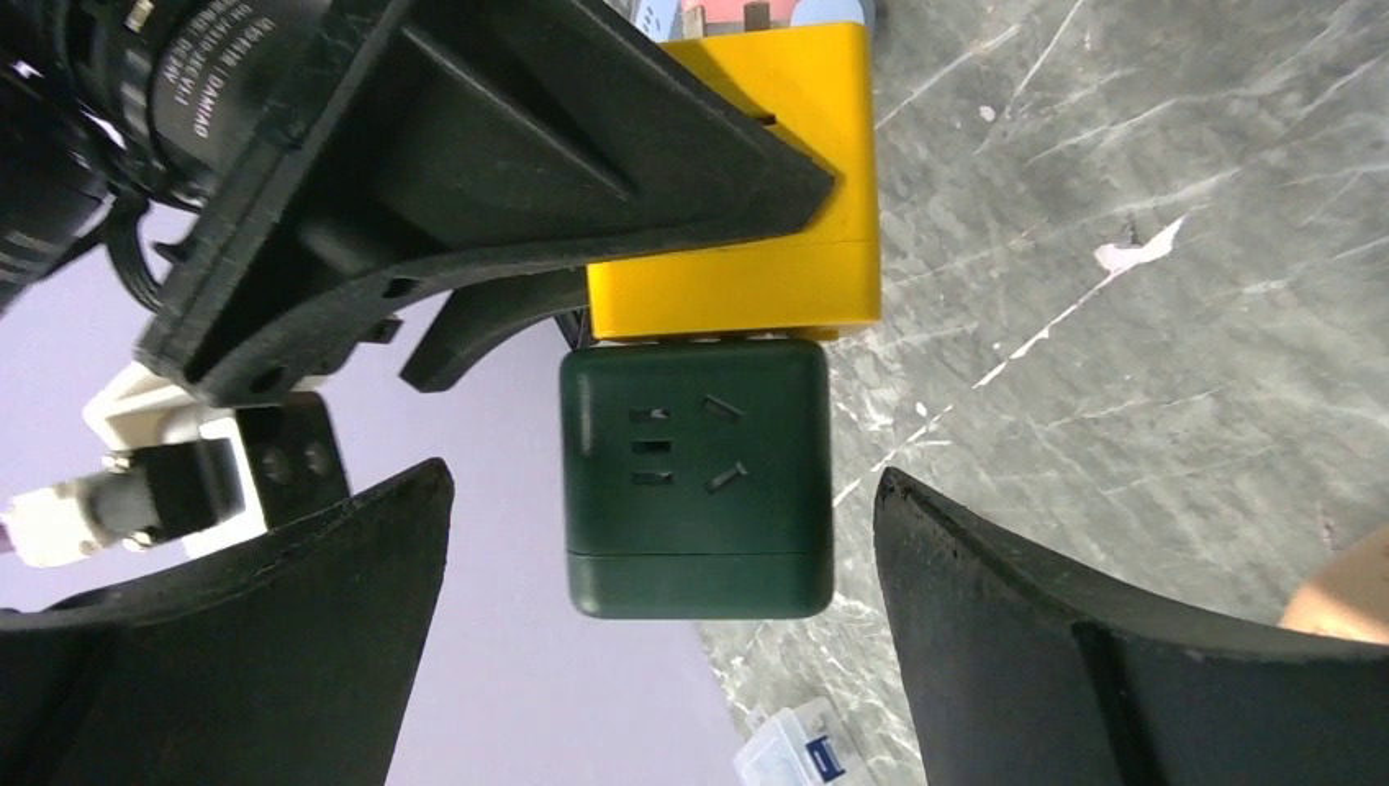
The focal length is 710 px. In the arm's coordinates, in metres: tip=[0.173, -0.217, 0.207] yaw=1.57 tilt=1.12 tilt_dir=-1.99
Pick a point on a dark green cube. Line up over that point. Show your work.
Dark green cube: at (696, 418)
Where the gripper would land: (663, 480)
Gap right in the picture: about 0.004 m
Gap up in the picture: about 0.016 m
Picture right, in the arm's axes = (cos(yaw), sin(yaw)) = (cos(1.57), sin(1.57)) = (0.001, 1.000)
Picture up, in the arm's axes = (-sin(yaw), cos(yaw)) = (-1.000, 0.001)
Move = gap right * picture right + gap up * picture up = 0.004 * (0.001, 1.000) + 0.016 * (-1.000, 0.001) = (-0.016, 0.004) m
Goal = tip + move = (0.173, -0.217) + (-0.016, 0.004) = (0.157, -0.213) m
Distance to move = sqrt((-0.016)^2 + 0.004^2) = 0.016 m
Lined up already (within 0.02 m)? 0.016 < 0.02, so yes
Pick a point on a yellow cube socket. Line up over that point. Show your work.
Yellow cube socket: at (793, 282)
Where the gripper would land: (663, 480)
Gap right in the picture: about 0.003 m
Gap up in the picture: about 0.040 m
Picture right, in the arm's axes = (cos(yaw), sin(yaw)) = (cos(1.57), sin(1.57)) = (0.001, 1.000)
Picture up, in the arm's axes = (-sin(yaw), cos(yaw)) = (-1.000, 0.001)
Move = gap right * picture right + gap up * picture up = 0.003 * (0.001, 1.000) + 0.040 * (-1.000, 0.001) = (-0.040, 0.003) m
Goal = tip + move = (0.173, -0.217) + (-0.040, 0.003) = (0.133, -0.214) m
Distance to move = sqrt((-0.040)^2 + 0.003^2) = 0.040 m
Lined up already (within 0.02 m)? 0.040 >= 0.02, so no
